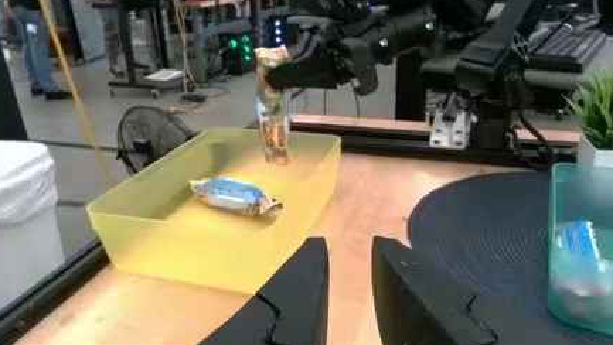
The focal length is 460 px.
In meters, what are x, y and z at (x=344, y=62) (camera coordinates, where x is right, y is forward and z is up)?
(0.041, 0.494, 0.118)

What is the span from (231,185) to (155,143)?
1559 mm

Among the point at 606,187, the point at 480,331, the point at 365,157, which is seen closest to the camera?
the point at 480,331

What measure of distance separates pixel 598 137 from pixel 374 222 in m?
0.265

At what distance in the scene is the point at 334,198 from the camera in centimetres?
56.6

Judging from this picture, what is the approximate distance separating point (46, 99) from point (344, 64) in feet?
15.620

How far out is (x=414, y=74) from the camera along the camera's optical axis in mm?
1051

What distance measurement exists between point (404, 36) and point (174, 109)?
3.694 m

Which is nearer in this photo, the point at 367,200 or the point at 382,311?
the point at 382,311

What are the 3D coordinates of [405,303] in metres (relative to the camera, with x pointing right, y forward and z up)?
(0.017, 0.080, -0.023)

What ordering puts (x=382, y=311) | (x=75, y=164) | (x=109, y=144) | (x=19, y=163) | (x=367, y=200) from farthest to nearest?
(x=109, y=144) → (x=75, y=164) → (x=19, y=163) → (x=367, y=200) → (x=382, y=311)

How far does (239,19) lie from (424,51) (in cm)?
519.2

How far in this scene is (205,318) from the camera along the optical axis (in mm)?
380

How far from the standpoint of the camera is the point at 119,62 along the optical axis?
482.5 cm

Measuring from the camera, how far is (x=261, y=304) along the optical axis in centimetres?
7.1

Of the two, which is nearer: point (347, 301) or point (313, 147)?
point (347, 301)

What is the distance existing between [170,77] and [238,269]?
439.3 cm

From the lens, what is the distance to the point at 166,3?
163.43 inches

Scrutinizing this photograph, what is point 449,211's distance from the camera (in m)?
0.525

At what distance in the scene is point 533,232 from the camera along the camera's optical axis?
1.567ft

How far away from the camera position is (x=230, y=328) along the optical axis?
0.064m

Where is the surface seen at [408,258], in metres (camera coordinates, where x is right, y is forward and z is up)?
(0.020, 0.092, -0.017)

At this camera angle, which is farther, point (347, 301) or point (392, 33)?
point (392, 33)
